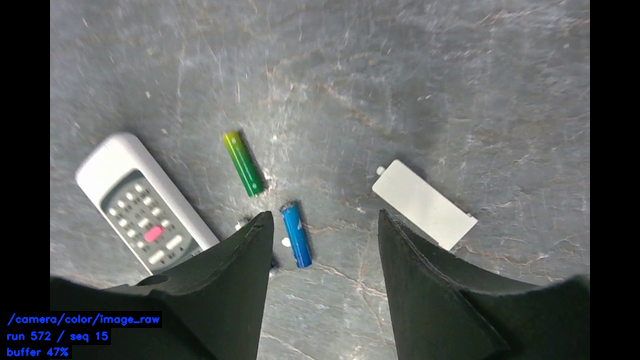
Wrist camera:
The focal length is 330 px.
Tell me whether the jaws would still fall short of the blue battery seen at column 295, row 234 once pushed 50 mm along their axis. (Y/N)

N.

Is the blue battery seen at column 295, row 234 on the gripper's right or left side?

Easy: left.

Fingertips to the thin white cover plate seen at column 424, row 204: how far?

Looks like 75 mm.

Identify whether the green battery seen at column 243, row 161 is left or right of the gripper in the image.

Should be left.

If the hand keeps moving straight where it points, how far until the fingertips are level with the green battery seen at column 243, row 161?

Around 58 mm to go.

